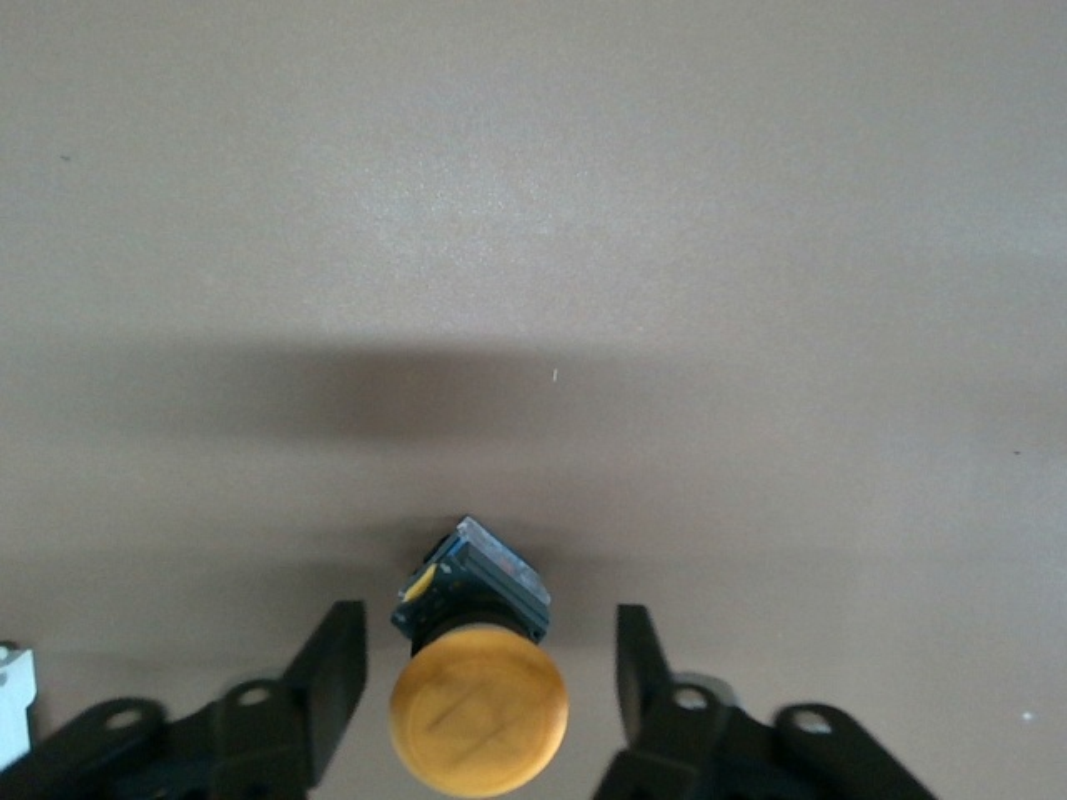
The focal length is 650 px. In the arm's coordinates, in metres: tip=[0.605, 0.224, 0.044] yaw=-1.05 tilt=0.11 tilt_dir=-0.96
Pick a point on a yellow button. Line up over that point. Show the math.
Yellow button: at (479, 715)
Spot straight below the gripper: (495, 637)
Offset right in the image ≈ -0.005 m
Offset up in the image ≈ -0.001 m
Image right, in the arm's axes = (cos(yaw), sin(yaw)) = (cos(-1.05), sin(-1.05)) = (0.498, -0.867)
Image up, in the arm's axes = (-sin(yaw), cos(yaw)) = (0.867, 0.498)
Move = offset right × image right + offset up × image up = -0.005 × (0.498, -0.867) + (-0.001) × (0.867, 0.498) = (-0.003, 0.004) m
Goal = tip + move = (0.605, 0.224) + (-0.003, 0.004) = (0.602, 0.228) m
Distance to move = √((-0.003)² + 0.004²) = 0.005 m
Lined up before moving (within 0.02 m)? 0.005 < 0.02, so yes
